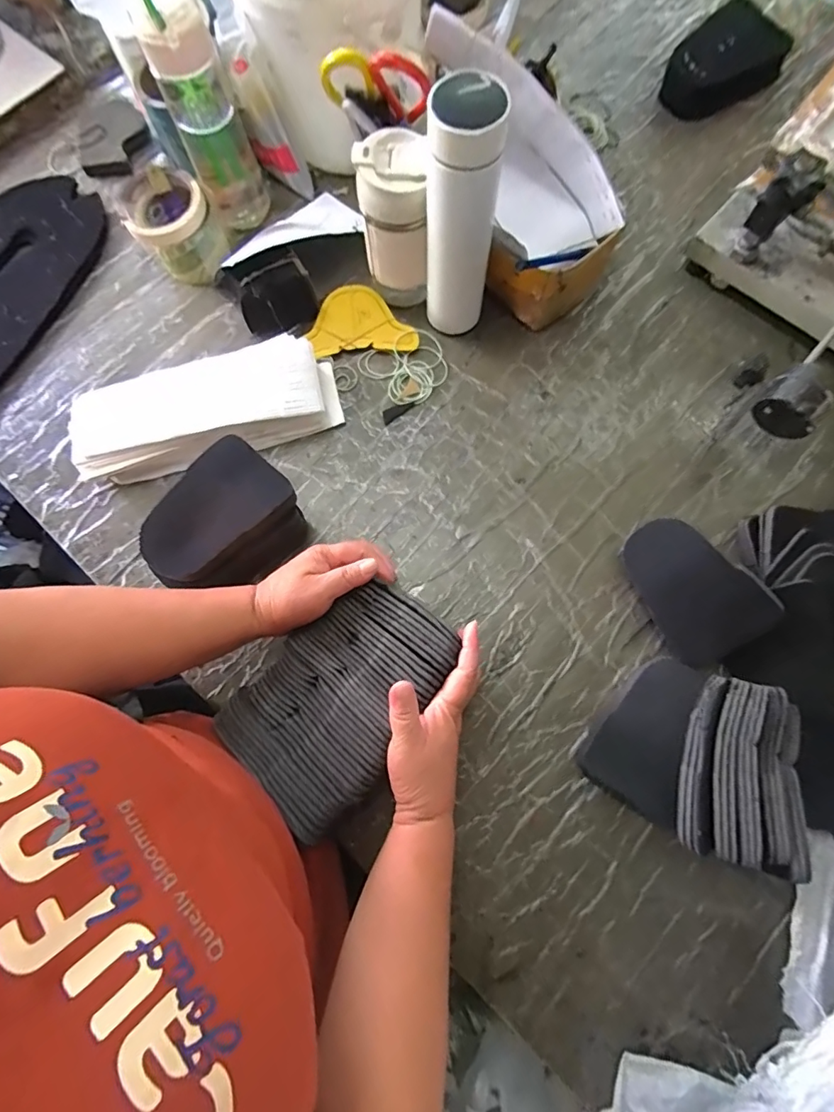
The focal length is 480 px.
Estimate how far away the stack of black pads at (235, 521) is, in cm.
48.9
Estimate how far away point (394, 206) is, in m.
0.485
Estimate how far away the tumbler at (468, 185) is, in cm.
47.6
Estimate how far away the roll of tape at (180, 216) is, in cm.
57.9
